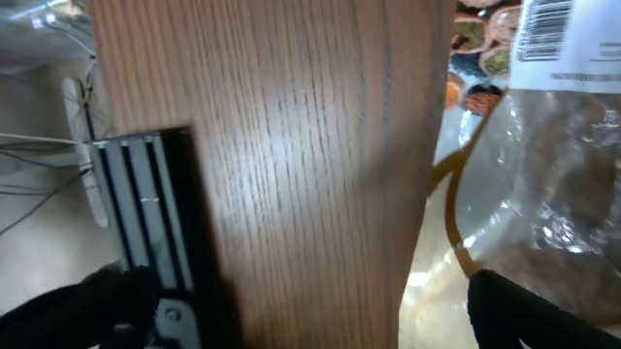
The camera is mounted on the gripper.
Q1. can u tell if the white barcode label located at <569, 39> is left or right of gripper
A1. right

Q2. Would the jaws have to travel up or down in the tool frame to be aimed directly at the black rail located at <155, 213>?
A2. down

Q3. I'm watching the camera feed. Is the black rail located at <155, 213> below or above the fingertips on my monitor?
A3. above

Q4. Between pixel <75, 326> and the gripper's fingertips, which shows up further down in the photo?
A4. pixel <75, 326>

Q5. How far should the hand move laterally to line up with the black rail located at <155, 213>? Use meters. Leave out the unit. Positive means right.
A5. -0.098

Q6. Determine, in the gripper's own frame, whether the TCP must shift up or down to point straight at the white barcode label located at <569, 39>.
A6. up

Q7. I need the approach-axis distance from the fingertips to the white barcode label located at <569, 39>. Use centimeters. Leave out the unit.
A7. 6.2

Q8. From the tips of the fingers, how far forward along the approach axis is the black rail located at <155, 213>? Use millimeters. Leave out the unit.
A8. 96

